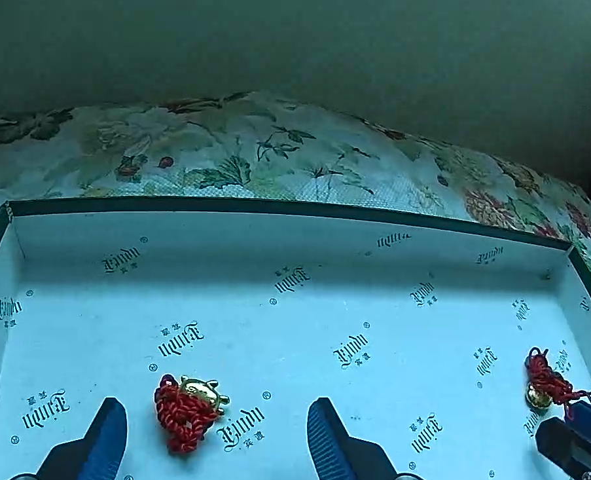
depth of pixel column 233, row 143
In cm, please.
around 26.3 centimeters
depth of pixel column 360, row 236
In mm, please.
around 190 millimeters
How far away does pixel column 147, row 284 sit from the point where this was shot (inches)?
around 6.4 inches
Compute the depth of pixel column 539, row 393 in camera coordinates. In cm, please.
around 17.2 centimeters
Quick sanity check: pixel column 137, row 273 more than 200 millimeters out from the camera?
no
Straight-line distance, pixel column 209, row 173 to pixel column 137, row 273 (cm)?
around 8.7 centimeters
